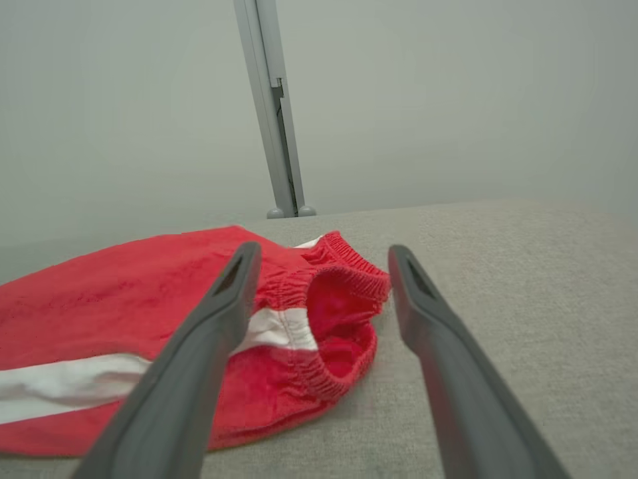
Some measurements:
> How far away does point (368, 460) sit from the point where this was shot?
156 millimeters.
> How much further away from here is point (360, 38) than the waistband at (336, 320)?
318 millimeters.
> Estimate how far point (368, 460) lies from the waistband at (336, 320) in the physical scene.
78 millimeters.
